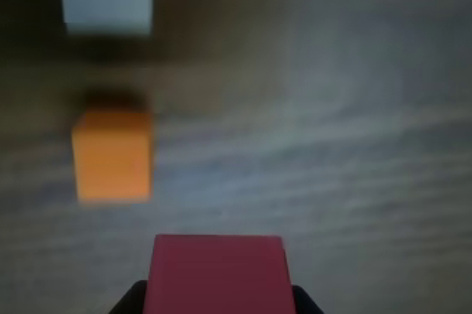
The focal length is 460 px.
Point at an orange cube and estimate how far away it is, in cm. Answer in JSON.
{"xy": [113, 132], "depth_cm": 15.8}
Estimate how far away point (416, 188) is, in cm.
20.5
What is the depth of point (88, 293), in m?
0.21
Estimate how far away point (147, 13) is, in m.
0.14
